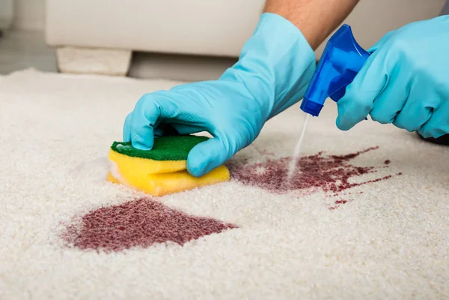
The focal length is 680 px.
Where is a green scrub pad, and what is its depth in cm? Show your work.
Position in the image: (162, 148)
Opposite edges: (113, 150), (208, 139)
Size in the image = sqrt((208 - 113)^2 + (150 - 139)^2) = 96 px
True size ≈ 8.1 cm
Distance from the camera = focal length * true size / size in the image = 680 * 8.1 / 96 = 57.4 cm
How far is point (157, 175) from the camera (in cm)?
56.2
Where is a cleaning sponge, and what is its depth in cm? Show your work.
Position in the image: (159, 166)
Opposite edges: (111, 163), (228, 171)
Size in the image = sqrt((228 - 111)^2 + (171 - 163)^2) = 117 px
True size ≈ 9.7 cm
Distance from the camera = focal length * true size / size in the image = 680 * 9.7 / 117 = 56.4 cm
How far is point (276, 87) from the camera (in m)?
0.664
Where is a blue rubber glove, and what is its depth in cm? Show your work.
Position in the image: (230, 97)
Opposite edges: (137, 148), (310, 49)
Size in the image = sqrt((310 - 137)^2 + (148 - 49)^2) = 199 px
True size ≈ 18.5 cm
Distance from the camera = focal length * true size / size in the image = 680 * 18.5 / 199 = 63.2 cm
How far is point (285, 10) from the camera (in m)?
0.680
